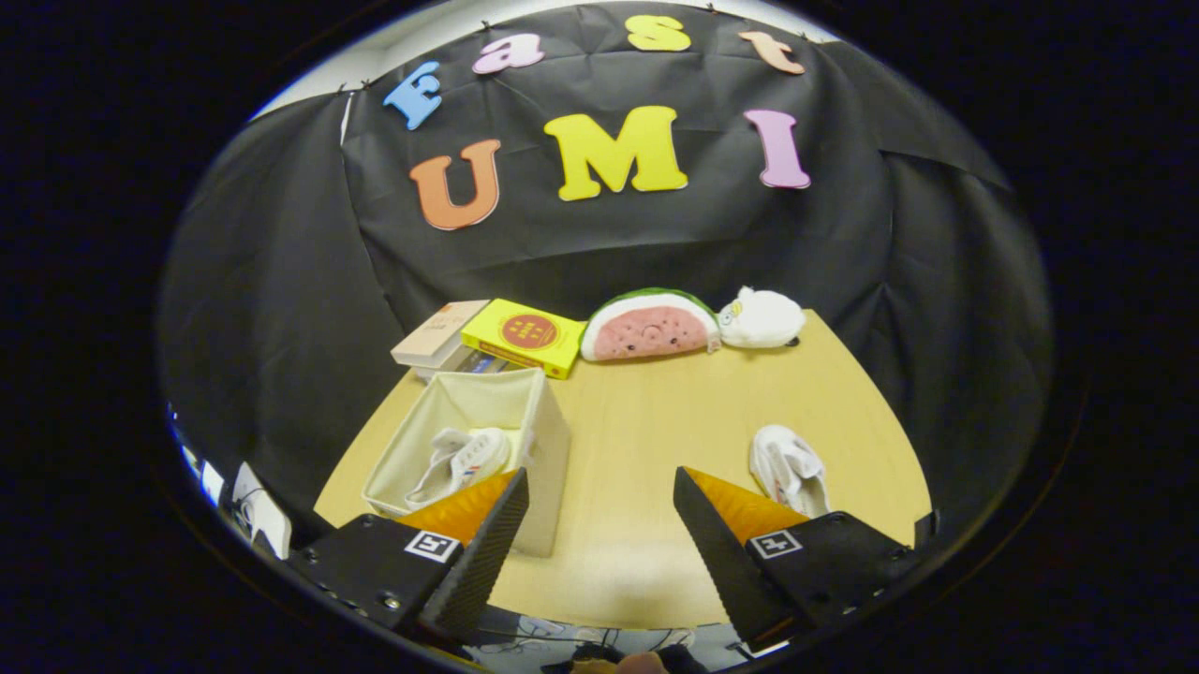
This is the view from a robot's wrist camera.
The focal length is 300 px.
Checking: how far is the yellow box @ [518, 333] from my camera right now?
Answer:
roughly 66 cm
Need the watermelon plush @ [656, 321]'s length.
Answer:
roughly 27 cm
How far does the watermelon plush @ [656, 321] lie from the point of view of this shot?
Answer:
roughly 61 cm
